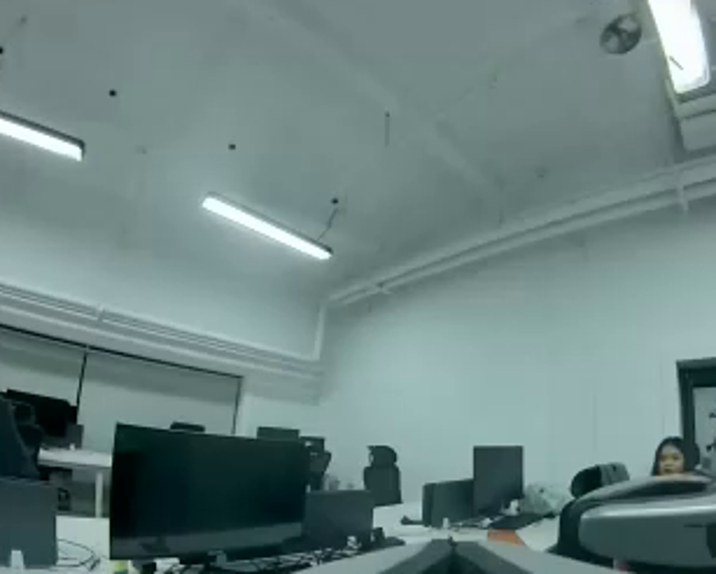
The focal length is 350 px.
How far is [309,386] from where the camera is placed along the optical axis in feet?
15.548

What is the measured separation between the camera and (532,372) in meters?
2.478

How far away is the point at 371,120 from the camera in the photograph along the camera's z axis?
2.747 m

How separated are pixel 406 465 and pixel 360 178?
2.792 m

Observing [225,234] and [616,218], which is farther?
[225,234]

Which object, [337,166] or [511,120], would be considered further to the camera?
[337,166]

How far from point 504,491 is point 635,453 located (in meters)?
0.925

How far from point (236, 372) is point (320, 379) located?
115.4 centimetres

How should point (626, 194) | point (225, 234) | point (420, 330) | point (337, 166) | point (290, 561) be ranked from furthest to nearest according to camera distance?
point (225, 234)
point (420, 330)
point (337, 166)
point (626, 194)
point (290, 561)

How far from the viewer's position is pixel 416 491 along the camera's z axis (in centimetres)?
294.9

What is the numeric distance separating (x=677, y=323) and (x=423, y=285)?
8.444 ft

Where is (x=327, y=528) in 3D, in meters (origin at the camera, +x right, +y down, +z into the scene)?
(-0.172, 0.972, 1.253)

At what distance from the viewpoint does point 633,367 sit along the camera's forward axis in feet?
6.105

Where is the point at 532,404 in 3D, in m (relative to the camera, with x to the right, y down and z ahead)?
(1.334, 0.883, 2.368)

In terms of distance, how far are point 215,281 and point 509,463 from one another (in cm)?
383.5

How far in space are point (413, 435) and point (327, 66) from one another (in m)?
3.139

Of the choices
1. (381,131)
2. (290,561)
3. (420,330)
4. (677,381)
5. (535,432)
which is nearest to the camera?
(290,561)

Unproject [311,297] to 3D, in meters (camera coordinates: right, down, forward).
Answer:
(-0.650, 0.138, 5.061)

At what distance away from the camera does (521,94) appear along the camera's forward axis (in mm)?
2228

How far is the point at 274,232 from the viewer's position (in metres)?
3.234

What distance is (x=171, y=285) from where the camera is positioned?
160.23 inches

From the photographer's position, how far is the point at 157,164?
3.401 metres

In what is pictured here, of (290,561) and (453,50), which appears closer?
(290,561)
